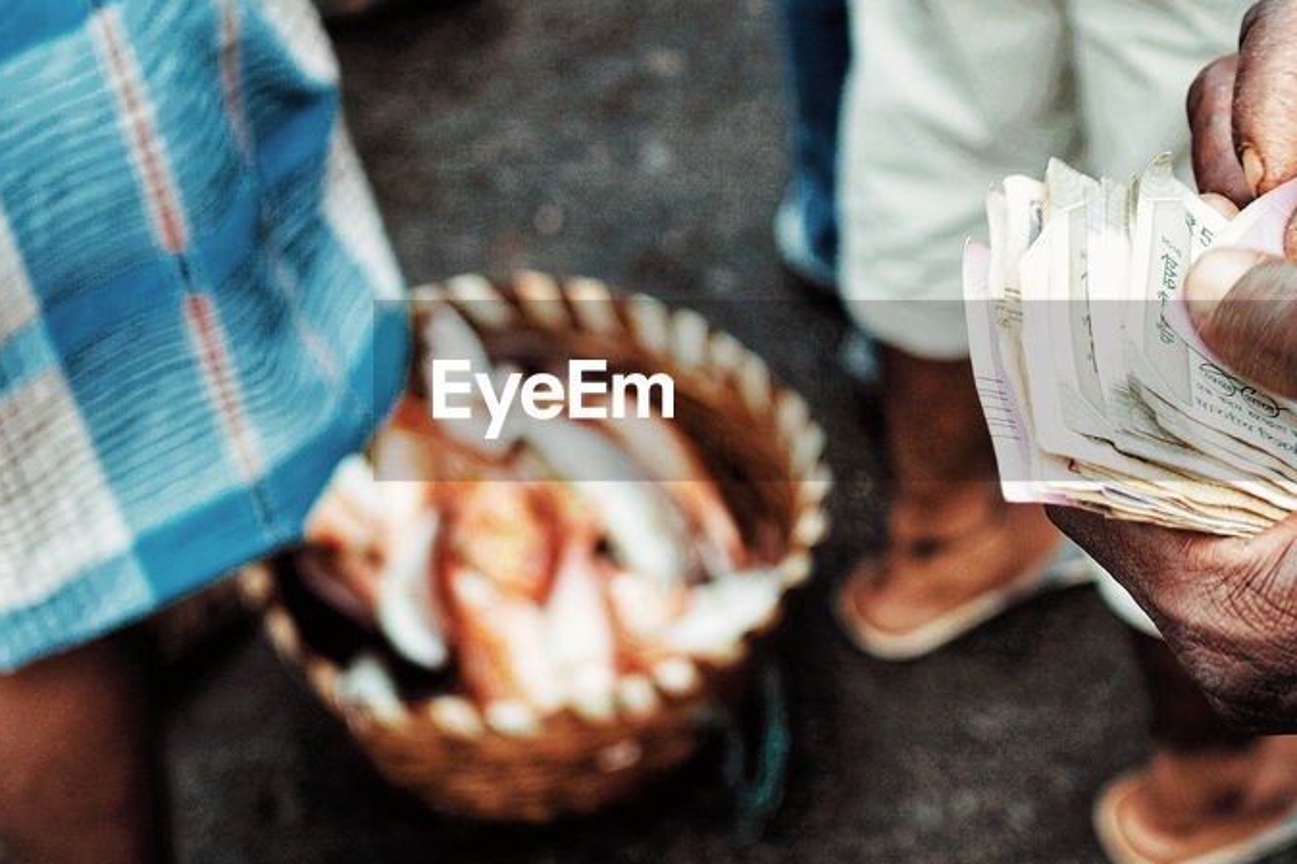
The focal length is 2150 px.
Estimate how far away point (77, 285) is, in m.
0.944
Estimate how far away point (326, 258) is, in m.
1.096
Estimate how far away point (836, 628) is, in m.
1.503
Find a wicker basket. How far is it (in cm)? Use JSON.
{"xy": [678, 689], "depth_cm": 123.8}
